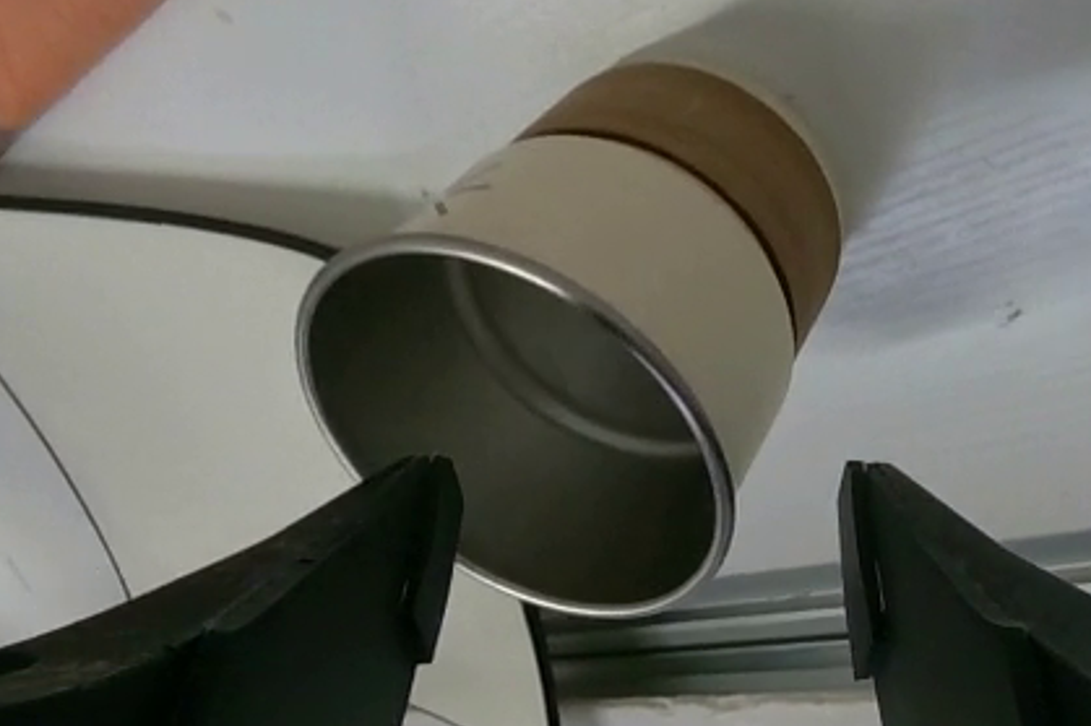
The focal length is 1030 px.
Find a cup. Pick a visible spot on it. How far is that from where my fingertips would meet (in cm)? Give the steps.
Where the fingertips would meet: pixel (644, 483), depth ≈ 14.9 cm
Cup: pixel (670, 326), depth ≈ 14.6 cm
Forward = object depth − fingertip depth = 14.6 − 14.9 = -0.3 cm
Right of the fingertips ≈ 0.4 cm
Down from the fingertips ≈ -2.3 cm
Straight-line distance = √(forward² + right² + down²) = √((-0.3)² + 0.4² + (-2.3)²) = 2.4 cm
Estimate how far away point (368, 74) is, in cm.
23.5
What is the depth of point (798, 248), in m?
0.180
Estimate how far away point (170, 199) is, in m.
0.293
